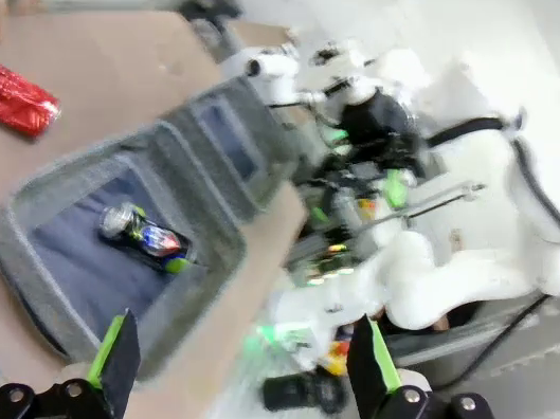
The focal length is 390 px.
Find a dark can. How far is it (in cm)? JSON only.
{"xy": [127, 229], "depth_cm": 42.7}
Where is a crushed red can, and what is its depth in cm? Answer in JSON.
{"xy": [28, 108], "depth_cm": 37.6}
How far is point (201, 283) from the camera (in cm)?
54.0
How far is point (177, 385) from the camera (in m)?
0.454
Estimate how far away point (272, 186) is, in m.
0.746
